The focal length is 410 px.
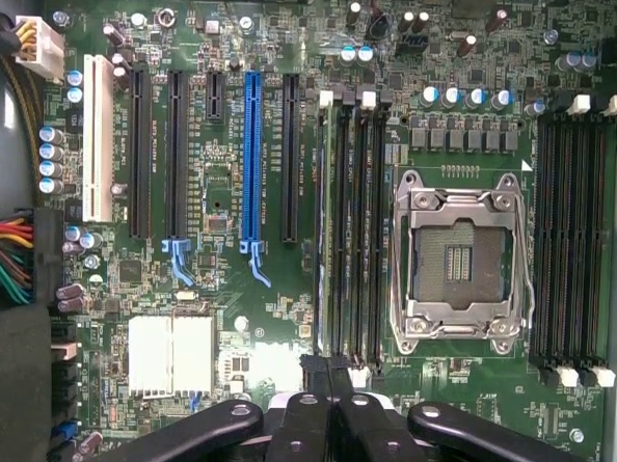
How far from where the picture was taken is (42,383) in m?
0.194

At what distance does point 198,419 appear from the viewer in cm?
9.3

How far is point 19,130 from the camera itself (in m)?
0.215

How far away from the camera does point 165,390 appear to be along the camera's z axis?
217 mm

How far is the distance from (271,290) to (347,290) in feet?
0.138

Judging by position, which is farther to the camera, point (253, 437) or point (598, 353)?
point (598, 353)

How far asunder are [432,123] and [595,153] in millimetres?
94

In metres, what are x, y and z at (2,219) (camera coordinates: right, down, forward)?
(-0.144, -0.005, 0.191)

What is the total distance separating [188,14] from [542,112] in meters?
0.203

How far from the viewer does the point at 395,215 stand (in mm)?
227

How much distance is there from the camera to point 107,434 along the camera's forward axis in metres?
0.225

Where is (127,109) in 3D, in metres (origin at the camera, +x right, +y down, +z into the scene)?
(-0.099, -0.066, 0.223)

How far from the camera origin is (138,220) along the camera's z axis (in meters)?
0.219

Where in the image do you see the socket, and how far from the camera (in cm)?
[456, 260], 22.8 cm

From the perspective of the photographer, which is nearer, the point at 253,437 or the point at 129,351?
the point at 253,437

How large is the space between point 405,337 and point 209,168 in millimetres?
144

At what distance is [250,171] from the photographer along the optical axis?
222 mm
